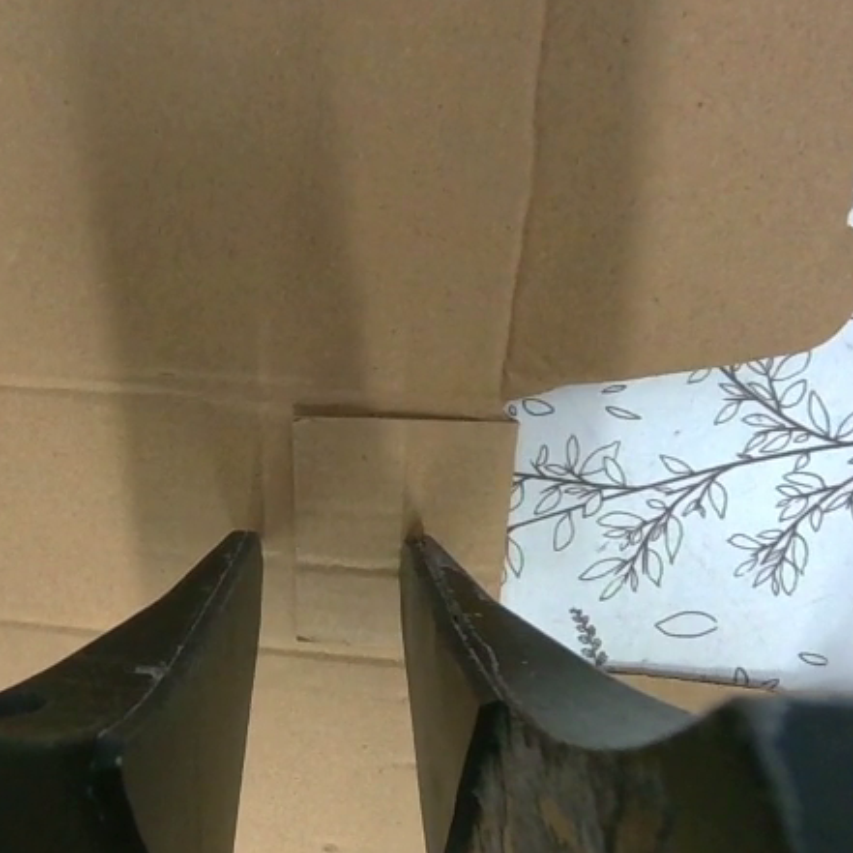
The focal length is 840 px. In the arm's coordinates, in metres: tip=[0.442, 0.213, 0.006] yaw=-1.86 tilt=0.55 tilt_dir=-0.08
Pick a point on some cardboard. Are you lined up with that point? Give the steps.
Cardboard: pixel (82, 225)
Spot straight below the gripper: (330, 547)
Gap right in the picture ≈ -0.041 m
Gap up in the picture ≈ 0.057 m
Picture right, in the arm's axes = (cos(yaw), sin(yaw)) = (cos(-1.86), sin(-1.86)) = (-0.285, -0.958)
Picture up, in the arm's axes = (-sin(yaw), cos(yaw)) = (0.958, -0.285)
Move = gap right × picture right + gap up × picture up = -0.041 × (-0.285, -0.958) + 0.057 × (0.958, -0.285) = (0.066, 0.023) m
Goal = tip + move = (0.442, 0.213) + (0.066, 0.023) = (0.508, 0.236) m
Distance to move = √(0.066² + 0.023²) = 0.070 m
Lined up (within 0.02 m)? 0.070 ≥ 0.02, so no
